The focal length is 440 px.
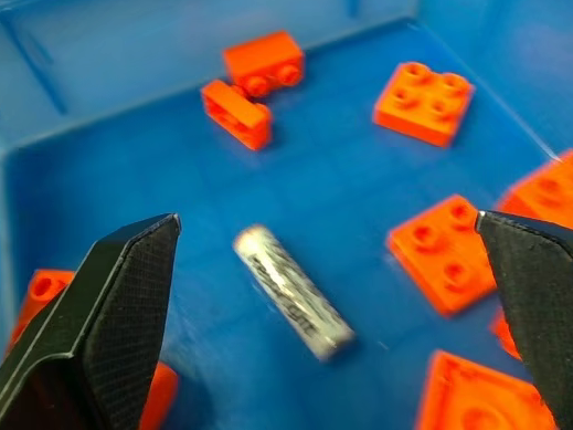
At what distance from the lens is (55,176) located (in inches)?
7.15

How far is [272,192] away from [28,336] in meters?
0.121

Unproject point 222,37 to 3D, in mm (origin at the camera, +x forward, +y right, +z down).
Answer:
(194, -29, -81)

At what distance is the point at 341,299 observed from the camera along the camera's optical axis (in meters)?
0.151

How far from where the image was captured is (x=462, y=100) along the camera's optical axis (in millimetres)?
185

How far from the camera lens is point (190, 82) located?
0.203 m

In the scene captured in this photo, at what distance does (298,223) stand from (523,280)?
0.090m

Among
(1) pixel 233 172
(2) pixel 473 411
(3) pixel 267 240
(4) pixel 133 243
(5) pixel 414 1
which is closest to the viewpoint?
(4) pixel 133 243

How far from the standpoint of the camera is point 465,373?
5.00 inches

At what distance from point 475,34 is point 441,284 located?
0.384 ft

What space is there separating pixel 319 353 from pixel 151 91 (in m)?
0.137

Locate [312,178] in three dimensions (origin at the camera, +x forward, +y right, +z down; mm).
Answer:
(178, 11, -15)

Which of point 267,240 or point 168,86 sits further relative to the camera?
point 168,86

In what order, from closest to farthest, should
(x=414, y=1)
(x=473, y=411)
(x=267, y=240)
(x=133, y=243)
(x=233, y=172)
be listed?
1. (x=133, y=243)
2. (x=473, y=411)
3. (x=267, y=240)
4. (x=233, y=172)
5. (x=414, y=1)

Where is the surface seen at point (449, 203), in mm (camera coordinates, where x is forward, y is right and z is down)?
(158, 58, -4)

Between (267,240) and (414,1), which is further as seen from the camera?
(414,1)

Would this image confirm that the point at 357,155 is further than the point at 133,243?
Yes

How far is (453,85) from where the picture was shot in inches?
7.49

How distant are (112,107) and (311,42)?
0.103 metres

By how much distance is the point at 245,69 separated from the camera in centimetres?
19.3

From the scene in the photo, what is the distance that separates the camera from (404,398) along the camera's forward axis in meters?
0.134

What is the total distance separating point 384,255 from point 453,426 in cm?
5.8

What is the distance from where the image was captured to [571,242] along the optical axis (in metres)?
0.079
